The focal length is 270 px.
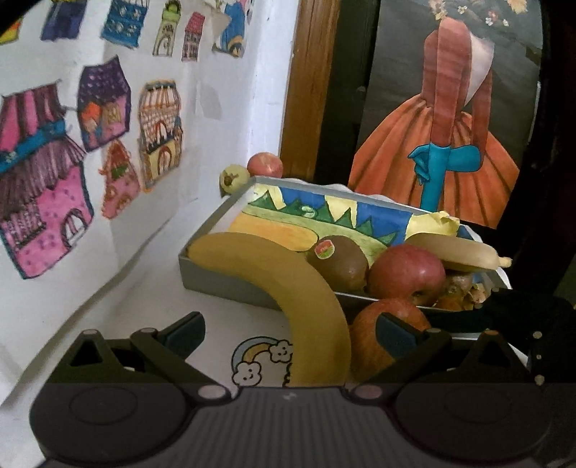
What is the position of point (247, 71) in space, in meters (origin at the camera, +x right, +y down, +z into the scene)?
(-0.076, -0.318, 0.394)

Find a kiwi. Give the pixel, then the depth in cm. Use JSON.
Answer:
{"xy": [338, 262], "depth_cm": 23.2}

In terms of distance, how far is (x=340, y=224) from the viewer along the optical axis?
1.277ft

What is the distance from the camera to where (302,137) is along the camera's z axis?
501mm

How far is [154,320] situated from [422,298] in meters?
0.23

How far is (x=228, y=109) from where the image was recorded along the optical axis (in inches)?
14.69

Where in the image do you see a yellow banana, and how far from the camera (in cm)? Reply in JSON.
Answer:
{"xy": [288, 287], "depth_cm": 17.5}

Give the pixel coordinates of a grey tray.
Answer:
[230, 284]

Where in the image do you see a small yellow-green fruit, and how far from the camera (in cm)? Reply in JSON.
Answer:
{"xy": [233, 176], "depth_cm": 40.5}

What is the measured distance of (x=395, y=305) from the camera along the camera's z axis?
176mm

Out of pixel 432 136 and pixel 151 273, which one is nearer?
pixel 151 273

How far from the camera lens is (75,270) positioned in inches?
5.50

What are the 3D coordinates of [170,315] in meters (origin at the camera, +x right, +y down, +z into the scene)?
(-0.101, 0.056, 0.205)

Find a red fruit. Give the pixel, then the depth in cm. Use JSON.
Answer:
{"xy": [264, 163], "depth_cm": 46.1}

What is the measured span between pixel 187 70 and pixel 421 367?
0.32m

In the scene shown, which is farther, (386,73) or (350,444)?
(386,73)

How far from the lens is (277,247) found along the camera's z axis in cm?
19.3

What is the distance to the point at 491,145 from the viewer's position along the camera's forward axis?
2.005 feet

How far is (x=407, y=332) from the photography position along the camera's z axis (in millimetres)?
106

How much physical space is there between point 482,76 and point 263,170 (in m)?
0.72

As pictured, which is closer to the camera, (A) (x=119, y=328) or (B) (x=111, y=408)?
(B) (x=111, y=408)

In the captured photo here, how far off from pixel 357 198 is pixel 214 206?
0.23 meters
